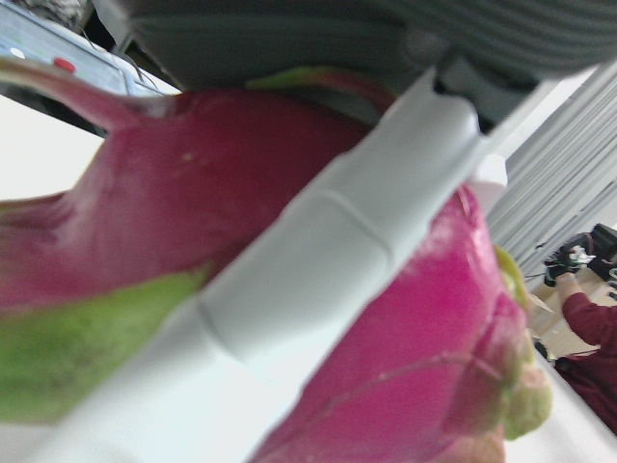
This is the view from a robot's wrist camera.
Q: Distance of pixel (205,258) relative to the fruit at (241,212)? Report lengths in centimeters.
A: about 1.1 centimeters
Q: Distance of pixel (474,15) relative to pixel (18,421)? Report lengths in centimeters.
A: about 10.1 centimeters
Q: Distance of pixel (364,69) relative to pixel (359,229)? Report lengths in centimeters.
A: about 4.2 centimeters
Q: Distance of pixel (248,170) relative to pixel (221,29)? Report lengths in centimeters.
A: about 2.7 centimeters
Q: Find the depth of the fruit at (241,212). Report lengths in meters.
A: about 0.085 meters
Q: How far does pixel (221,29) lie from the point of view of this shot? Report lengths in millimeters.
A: about 85 millimeters
